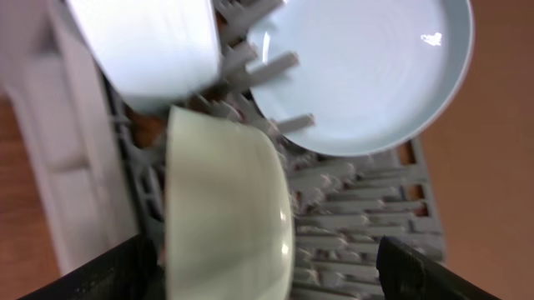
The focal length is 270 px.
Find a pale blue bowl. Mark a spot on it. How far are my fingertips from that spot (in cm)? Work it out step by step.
Where the fingertips would meet: pixel (263, 248), depth ≈ 9.5 cm
Pale blue bowl: pixel (367, 71), depth ≈ 24.7 cm
Forward = object depth - fingertip depth = 24.7 - 9.5 = 15.2 cm
Right of the fingertips ≈ 9.5 cm
Down from the fingertips ≈ -10.6 cm
Straight-line distance = sqrt(forward^2 + right^2 + down^2) = sqrt(15.2^2 + 9.5^2 + (-10.6)^2) = 20.8 cm
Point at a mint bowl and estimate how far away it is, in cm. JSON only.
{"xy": [224, 208], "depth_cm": 10.2}
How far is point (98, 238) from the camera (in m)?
0.116
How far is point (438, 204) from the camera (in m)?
0.463
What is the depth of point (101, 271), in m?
0.066
